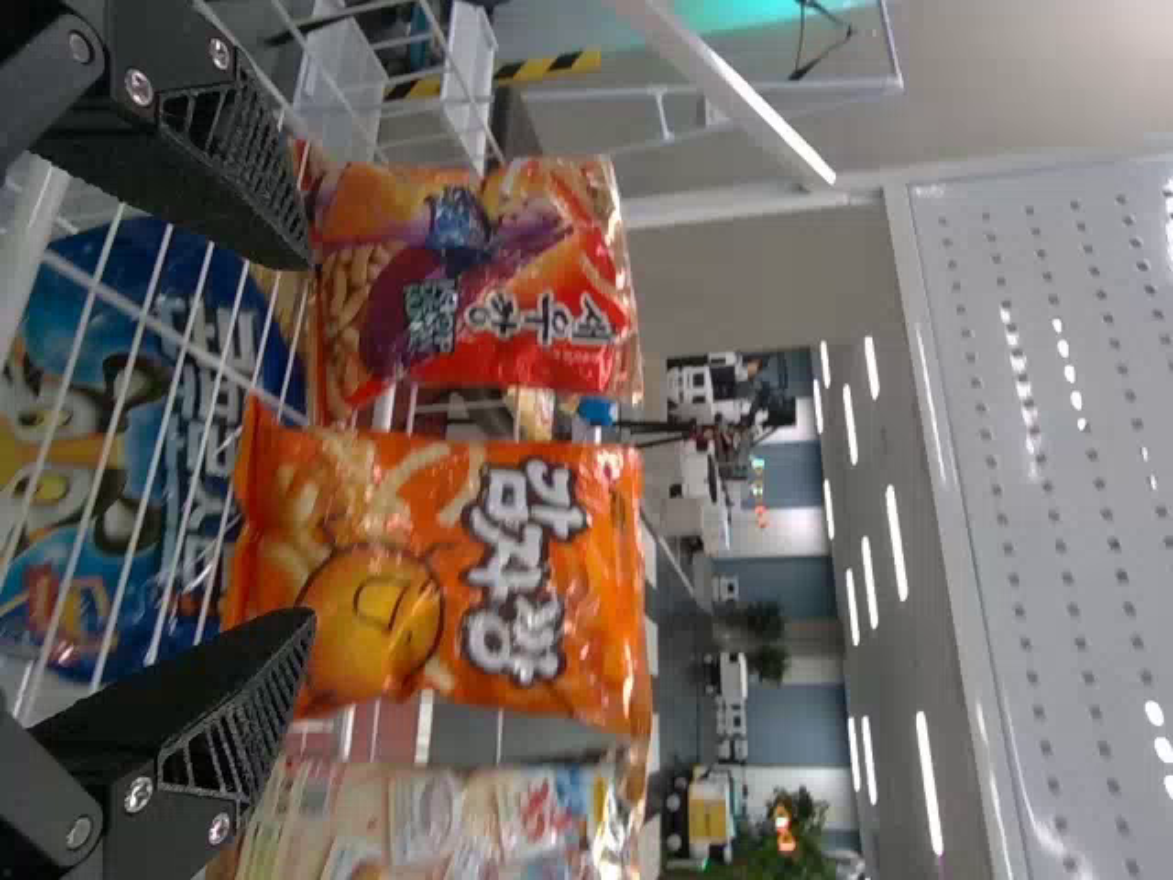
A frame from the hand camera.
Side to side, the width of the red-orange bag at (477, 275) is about 5.3 inches.
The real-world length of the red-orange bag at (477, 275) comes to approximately 7.4 inches.
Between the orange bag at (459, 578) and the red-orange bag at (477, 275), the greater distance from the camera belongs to the red-orange bag.
